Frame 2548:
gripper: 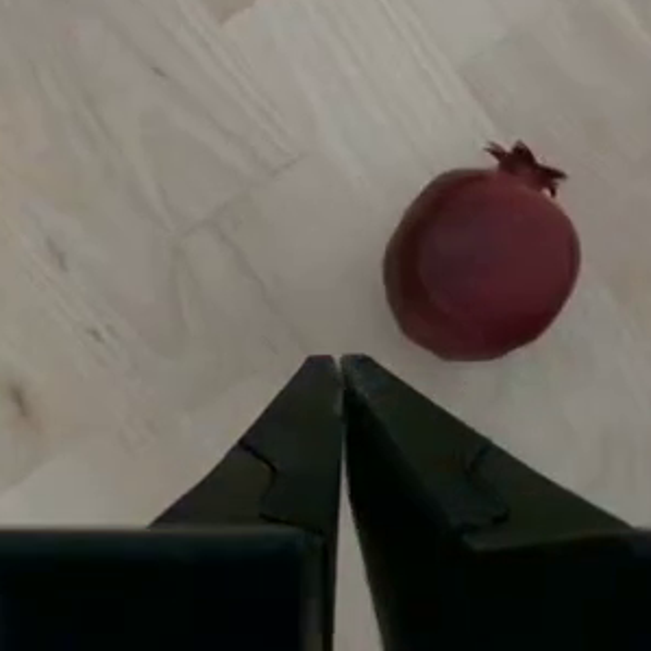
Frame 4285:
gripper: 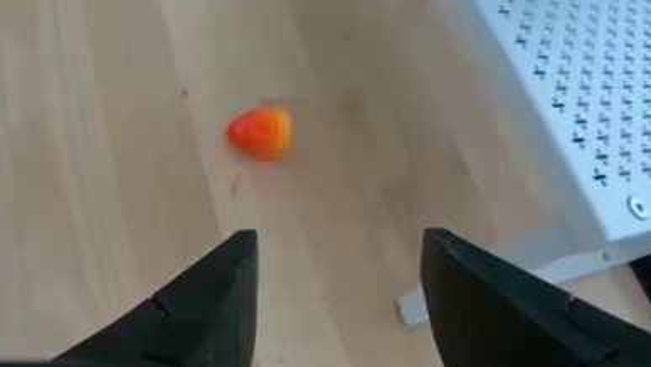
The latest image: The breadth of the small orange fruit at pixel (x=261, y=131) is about 3.6 cm.
